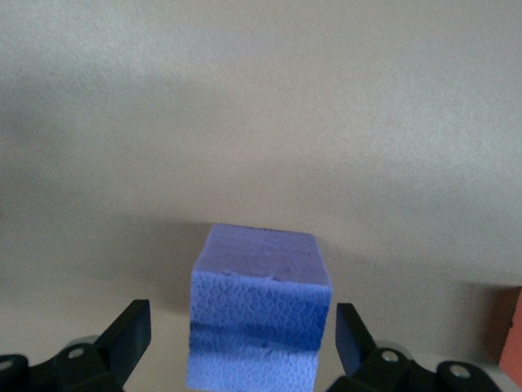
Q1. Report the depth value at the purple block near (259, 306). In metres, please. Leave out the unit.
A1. 0.13

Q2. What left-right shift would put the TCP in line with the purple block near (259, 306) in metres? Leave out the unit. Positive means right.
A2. +0.01

